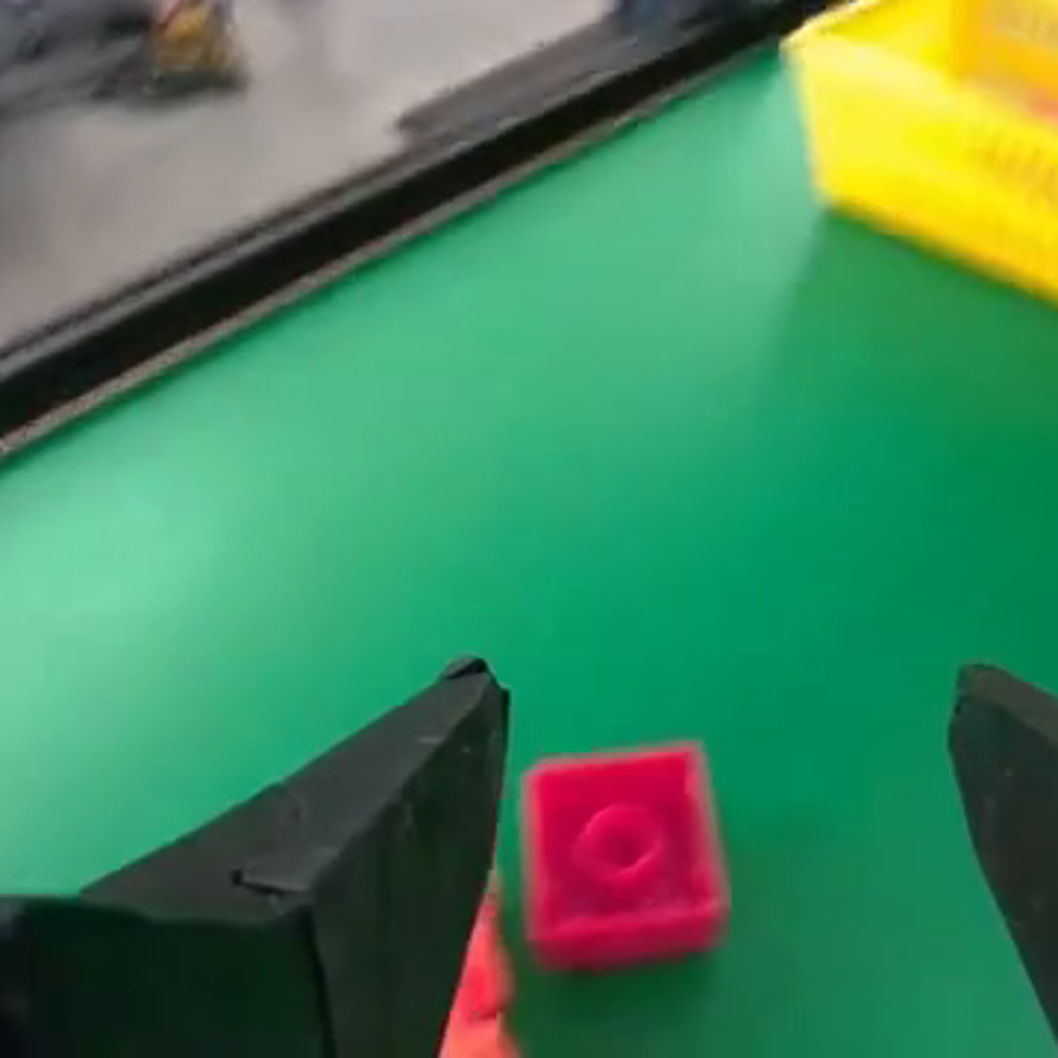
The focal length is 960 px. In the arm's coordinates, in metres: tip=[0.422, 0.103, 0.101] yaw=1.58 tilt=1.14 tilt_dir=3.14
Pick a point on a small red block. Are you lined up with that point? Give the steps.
Small red block: pixel (621, 853)
Where the gripper would land, going straight down: (690, 1008)
Offset right in the image ≈ -0.014 m
Offset up in the image ≈ 0.021 m
Image right, in the arm's axes = (cos(yaw), sin(yaw)) = (cos(1.58), sin(1.58)) = (-0.009, 1.000)
Image up, in the arm's axes = (-sin(yaw), cos(yaw)) = (-1.000, -0.009)
Move = offset right × image right + offset up × image up = -0.014 × (-0.009, 1.000) + 0.021 × (-1.000, -0.009) = (-0.021, -0.014) m
Target = tip + move = (0.422, 0.103) + (-0.021, -0.014) = (0.401, 0.089) m
Distance to move = √((-0.021)² + (-0.014)²) = 0.025 m
Lined up (within 0.02 m)? 0.025 ≥ 0.02, so no
